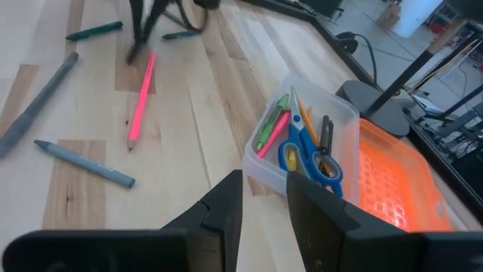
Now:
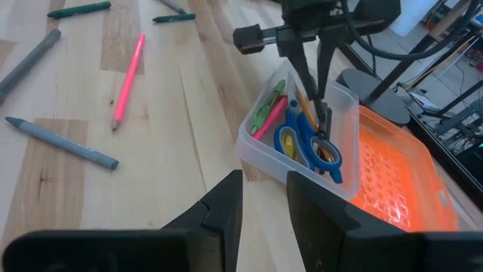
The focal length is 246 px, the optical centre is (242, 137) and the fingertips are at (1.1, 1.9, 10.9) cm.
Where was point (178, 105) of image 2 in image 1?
[188, 123]
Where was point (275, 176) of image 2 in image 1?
[279, 191]
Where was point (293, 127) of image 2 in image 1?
[296, 142]
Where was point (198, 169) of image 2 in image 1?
[207, 186]
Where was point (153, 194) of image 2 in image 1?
[167, 210]
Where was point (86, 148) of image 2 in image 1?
[106, 168]
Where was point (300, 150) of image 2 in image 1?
[303, 166]
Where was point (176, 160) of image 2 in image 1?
[187, 177]
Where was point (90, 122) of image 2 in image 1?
[108, 142]
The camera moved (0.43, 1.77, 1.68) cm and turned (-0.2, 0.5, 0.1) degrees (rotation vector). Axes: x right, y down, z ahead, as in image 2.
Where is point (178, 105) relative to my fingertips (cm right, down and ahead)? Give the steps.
Match in image 1: (188, 123)
Lens distortion: small
With the camera's turn undone = (188, 123) rotated by (0.2, -0.5, -0.1) degrees = (186, 122)
Shift in y = 122 - 105 = 17 px
Pixels from centre = 122 - 137 = -15 px
Depth = (focal length × move down - pixels from centre × move ahead) / shift = (246 × 1.77 - (-15) × 1.68) / 17 = (435.42 - (-25.2)) / 17 = 460.62 / 17 = 27.1 cm
Right of the camera = (x - centre x) × depth / focal length = (178 - 242) × 27.1 / 246 = -7.1 cm
Down from the camera = (y - centre y) × depth / focal length = (105 - 137) × 27.1 / 246 = -3.5 cm
From the fingertips = (right, down, depth) - fingertips = (-7.1, -3.5, 27.1) - (1.1, 1.9, 10.9) = (-8.2, -5.4, 16.2) cm
If I closed now, would that point be between the fingertips? no
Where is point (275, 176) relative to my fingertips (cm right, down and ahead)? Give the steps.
Match in image 1: (279, 191)
Lens distortion: small
With the camera's turn undone = (279, 191) rotated by (0.2, -0.5, -0.1) degrees = (277, 190)
Shift in y = 190 - 176 = 14 px
Pixels from centre = 190 - 137 = 53 px
Depth = (focal length × move down - pixels from centre × move ahead) / shift = (246 × 1.77 - 53 × 1.68) / 14 = (435.42 - 89.04) / 14 = 346.38 / 14 = 24.7 cm
Right of the camera = (x - centre x) × depth / focal length = (275 - 242) × 24.7 / 246 = 3.3 cm
Down from the camera = (y - centre y) × depth / focal length = (176 - 137) × 24.7 / 246 = 3.9 cm
From the fingertips = (right, down, depth) - fingertips = (3.3, 3.9, 24.7) - (1.1, 1.9, 10.9) = (2.2, 2.0, 13.8) cm
If I closed now, would that point be between the fingertips? no
